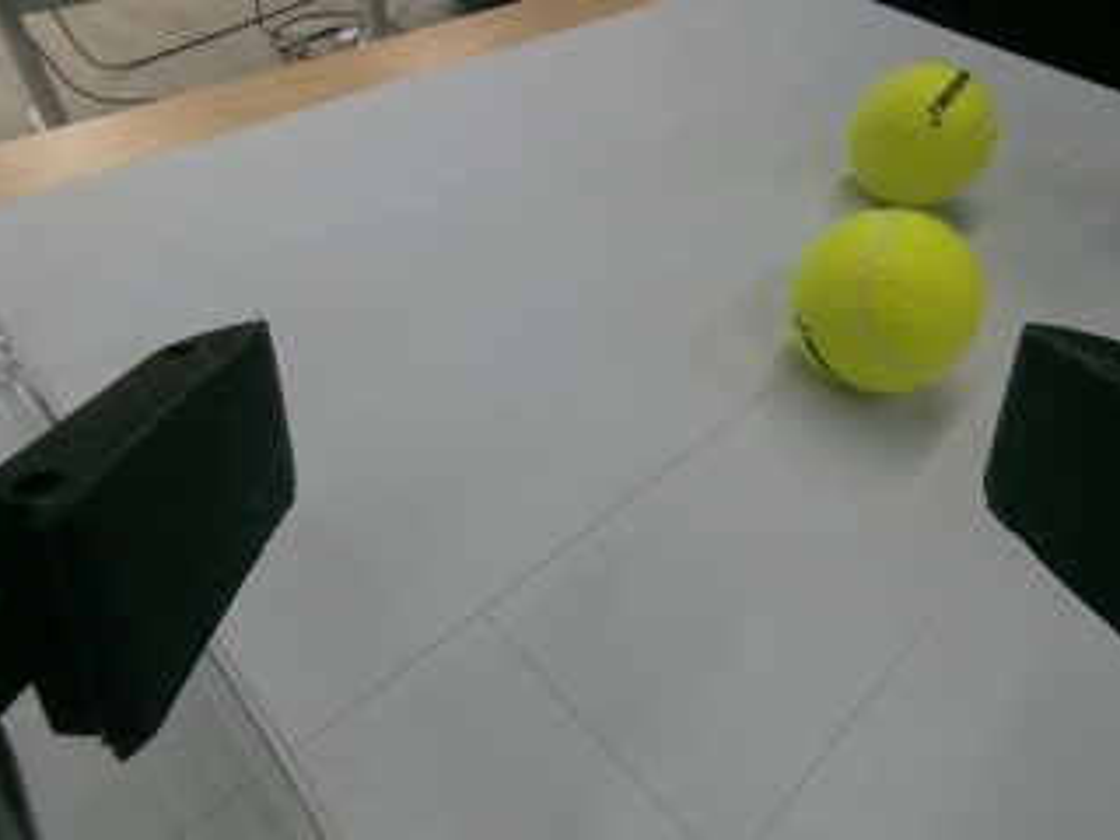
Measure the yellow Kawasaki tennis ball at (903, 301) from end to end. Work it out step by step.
Real size ≈ 6.2 cm
Endpoints: (792, 301), (981, 301)
Apparent size = 981 − 792 = 189 px
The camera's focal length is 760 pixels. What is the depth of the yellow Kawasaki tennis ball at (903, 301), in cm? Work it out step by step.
Distance from the camera = focal length × real size / apparent size = 760 × 6.2 / 189 = 24.9 cm
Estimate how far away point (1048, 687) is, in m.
0.214
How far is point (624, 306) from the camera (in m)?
0.314
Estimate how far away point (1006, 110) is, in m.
0.477
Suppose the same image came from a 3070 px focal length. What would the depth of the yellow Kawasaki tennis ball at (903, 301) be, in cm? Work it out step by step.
Distance from the camera = focal length × real size / apparent size = 3070 × 6.2 / 189 = 100.7 cm
